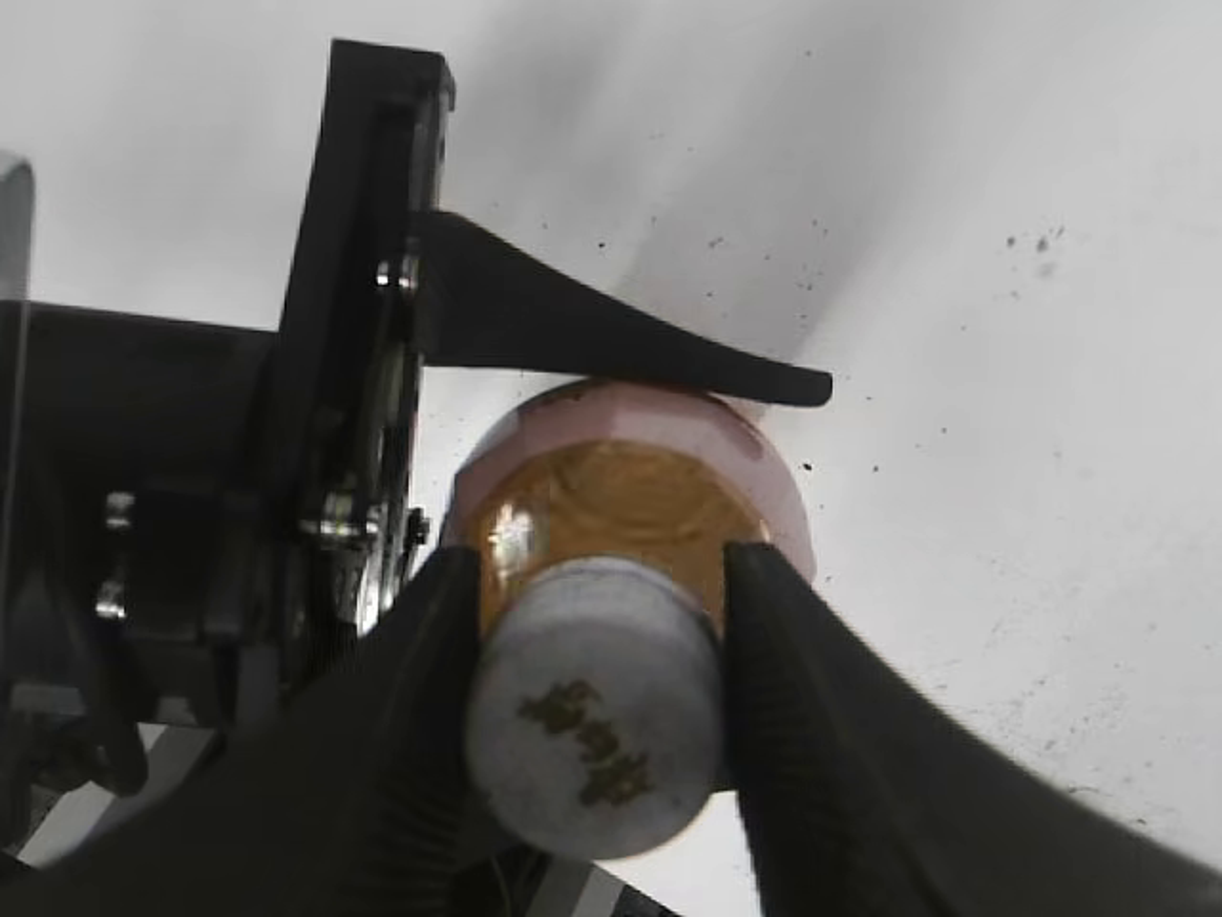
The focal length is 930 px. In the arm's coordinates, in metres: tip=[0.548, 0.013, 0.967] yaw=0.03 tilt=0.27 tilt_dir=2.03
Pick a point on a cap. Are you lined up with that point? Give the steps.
Cap: at (594, 709)
Spot straight below the gripper: (606, 620)
Error right in the image ≈ 0.001 m
Error up in the image ≈ 0.001 m
Image right, in the arm's axes = (cos(yaw), sin(yaw)) = (cos(0.03), sin(0.03)) = (1.000, 0.030)
Image up, in the arm's axes = (-sin(yaw), cos(yaw)) = (-0.030, 1.000)
Move = error right × image right + error up × image up = 0.001 × (1.000, 0.030) + 0.001 × (-0.030, 1.000) = (0.001, 0.001) m
Target = tip + move = (0.548, 0.013) + (0.001, 0.001) = (0.549, 0.014) m
Length of the move = √(0.001² + 0.001²) = 0.001 m
Lined up (within 0.02 m)? 0.001 < 0.02, so yes
